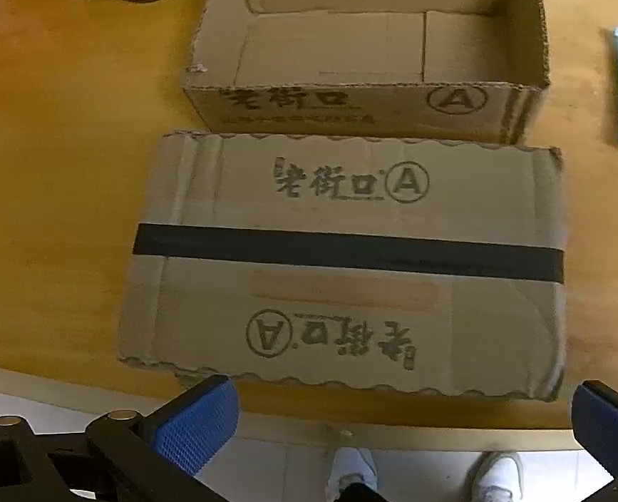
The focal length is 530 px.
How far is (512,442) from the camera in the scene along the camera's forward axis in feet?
0.969

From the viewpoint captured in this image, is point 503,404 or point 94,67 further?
point 94,67

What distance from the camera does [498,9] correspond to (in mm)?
373

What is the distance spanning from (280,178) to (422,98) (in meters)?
0.100

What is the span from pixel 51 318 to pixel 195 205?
0.183 m

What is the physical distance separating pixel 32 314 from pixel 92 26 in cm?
28.0

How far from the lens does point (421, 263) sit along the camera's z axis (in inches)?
9.83

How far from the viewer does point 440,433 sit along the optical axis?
29.9cm

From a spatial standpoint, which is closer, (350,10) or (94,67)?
(350,10)

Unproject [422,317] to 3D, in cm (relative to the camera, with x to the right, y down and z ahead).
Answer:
(5.3, 3.1, 24.2)

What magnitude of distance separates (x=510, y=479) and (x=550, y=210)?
2.672ft

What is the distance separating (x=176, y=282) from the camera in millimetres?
267

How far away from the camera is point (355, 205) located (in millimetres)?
264

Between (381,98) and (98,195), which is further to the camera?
(98,195)

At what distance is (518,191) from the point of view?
25.1 centimetres

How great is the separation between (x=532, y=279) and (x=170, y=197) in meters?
0.193

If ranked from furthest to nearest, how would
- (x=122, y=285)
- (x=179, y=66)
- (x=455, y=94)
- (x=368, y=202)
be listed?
(x=179, y=66), (x=122, y=285), (x=455, y=94), (x=368, y=202)

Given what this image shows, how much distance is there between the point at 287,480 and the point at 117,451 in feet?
3.335

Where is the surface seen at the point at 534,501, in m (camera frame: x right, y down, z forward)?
(0.427, 0.499, 0.892)

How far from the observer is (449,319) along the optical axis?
0.787 feet

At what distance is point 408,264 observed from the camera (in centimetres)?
25.1

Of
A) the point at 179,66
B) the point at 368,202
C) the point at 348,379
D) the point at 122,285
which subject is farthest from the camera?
the point at 179,66

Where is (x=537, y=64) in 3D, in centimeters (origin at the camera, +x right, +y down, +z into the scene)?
(13.8, -11.8, 29.3)
